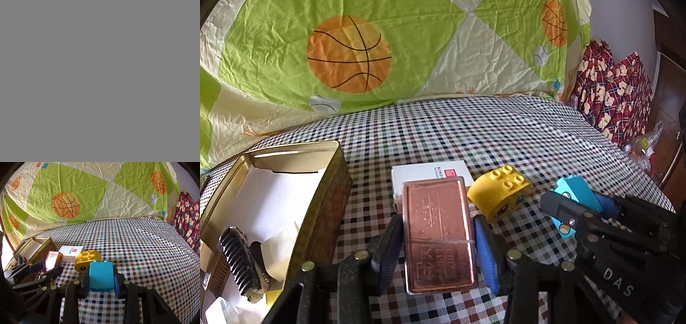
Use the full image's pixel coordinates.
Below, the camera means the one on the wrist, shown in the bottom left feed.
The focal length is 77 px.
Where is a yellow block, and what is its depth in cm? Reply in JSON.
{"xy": [86, 260], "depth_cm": 14.7}
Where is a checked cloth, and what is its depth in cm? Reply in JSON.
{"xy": [137, 249], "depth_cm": 20.6}
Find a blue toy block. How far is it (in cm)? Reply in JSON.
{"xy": [101, 274], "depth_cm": 9.2}
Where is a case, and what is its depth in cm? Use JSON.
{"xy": [54, 257], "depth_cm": 13.6}
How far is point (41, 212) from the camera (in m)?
0.31
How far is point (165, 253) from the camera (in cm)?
17.3
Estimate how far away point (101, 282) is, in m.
0.09
